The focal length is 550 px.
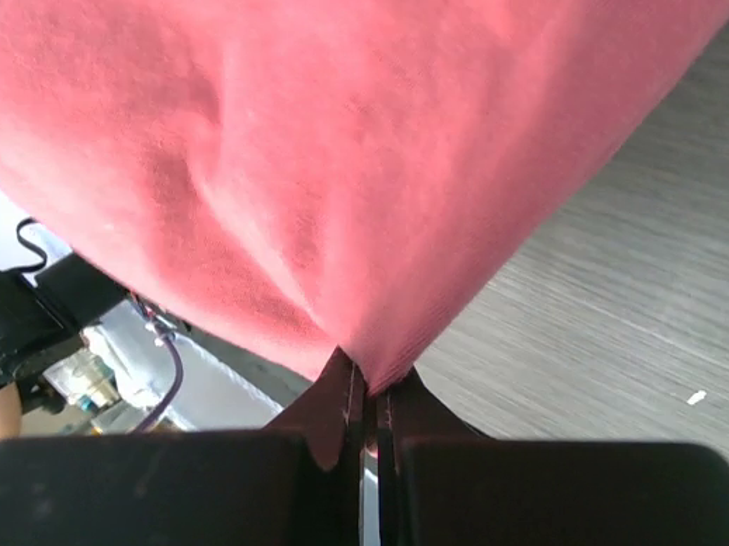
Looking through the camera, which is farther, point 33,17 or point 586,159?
point 33,17

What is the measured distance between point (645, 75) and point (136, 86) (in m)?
0.131

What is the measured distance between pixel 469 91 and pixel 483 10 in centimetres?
1.7

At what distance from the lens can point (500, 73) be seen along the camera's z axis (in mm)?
119

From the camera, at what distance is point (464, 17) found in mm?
119

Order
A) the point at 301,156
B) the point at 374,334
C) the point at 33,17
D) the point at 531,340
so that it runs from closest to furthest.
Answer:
1. the point at 374,334
2. the point at 301,156
3. the point at 33,17
4. the point at 531,340

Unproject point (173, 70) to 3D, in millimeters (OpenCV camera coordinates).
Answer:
(-53, -56, 155)

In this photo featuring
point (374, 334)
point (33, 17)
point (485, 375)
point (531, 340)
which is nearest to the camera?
point (374, 334)

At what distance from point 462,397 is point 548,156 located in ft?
0.562

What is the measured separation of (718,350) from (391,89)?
118 mm

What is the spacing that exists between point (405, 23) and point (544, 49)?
0.104 feet

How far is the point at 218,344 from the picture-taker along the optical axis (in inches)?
18.76

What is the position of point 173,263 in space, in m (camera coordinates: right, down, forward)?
(-0.056, -0.003, 0.165)

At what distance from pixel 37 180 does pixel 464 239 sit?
136mm

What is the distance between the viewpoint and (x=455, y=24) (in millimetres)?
120

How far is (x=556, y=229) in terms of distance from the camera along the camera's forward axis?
0.166 metres

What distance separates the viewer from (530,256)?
0.591ft

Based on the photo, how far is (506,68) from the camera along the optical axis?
0.118 meters

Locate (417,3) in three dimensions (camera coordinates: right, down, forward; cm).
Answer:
(1.2, -6.0, 12.2)

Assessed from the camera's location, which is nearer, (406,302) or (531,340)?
(406,302)

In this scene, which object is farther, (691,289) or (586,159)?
(691,289)

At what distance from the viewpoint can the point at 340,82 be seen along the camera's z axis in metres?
0.134

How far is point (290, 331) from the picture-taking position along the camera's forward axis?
0.154 m
